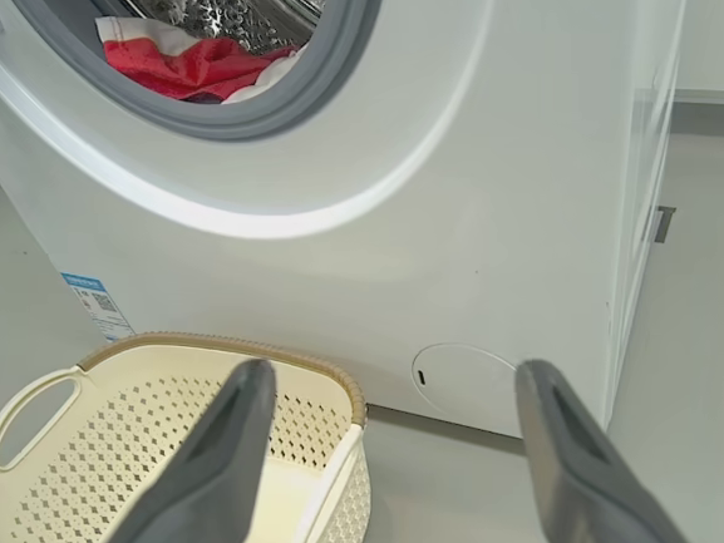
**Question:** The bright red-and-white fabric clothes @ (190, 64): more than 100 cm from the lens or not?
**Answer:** No.

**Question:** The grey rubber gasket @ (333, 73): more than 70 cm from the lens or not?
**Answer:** No.

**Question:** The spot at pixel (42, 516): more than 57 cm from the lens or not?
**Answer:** No.

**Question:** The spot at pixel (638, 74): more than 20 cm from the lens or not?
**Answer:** Yes.

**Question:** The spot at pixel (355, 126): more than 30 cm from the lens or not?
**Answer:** Yes.

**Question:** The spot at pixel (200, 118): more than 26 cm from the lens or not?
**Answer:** Yes.

